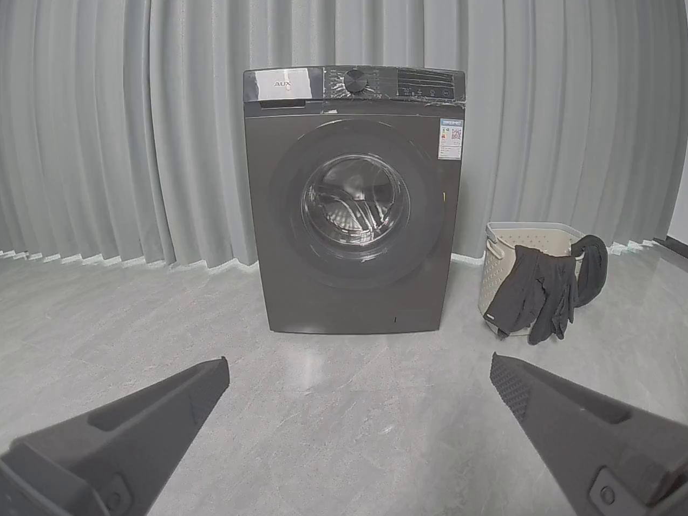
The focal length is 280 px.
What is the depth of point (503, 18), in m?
1.06
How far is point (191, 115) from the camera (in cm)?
113.2
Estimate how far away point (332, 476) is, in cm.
48.3
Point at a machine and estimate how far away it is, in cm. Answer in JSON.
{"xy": [352, 150], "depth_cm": 72.5}
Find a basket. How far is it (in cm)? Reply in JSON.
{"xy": [554, 239], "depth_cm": 100.1}
